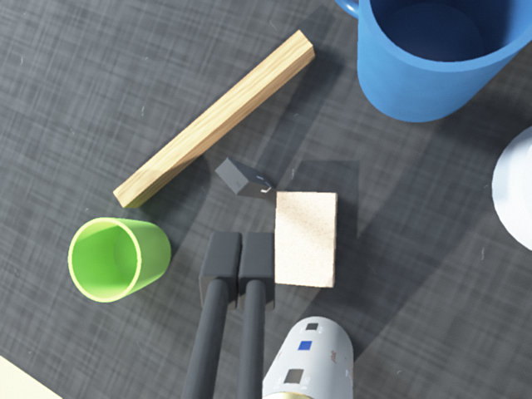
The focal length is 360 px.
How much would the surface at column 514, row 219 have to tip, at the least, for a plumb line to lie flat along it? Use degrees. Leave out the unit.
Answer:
0
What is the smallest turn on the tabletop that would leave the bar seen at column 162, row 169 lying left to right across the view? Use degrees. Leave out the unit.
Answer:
37
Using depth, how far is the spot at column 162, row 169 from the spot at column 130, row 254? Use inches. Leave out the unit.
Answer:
3.3
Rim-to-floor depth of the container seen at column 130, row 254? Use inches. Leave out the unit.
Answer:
1.8
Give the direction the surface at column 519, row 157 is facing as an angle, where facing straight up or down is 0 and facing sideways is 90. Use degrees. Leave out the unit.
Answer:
90
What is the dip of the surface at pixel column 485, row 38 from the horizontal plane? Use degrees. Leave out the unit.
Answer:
88
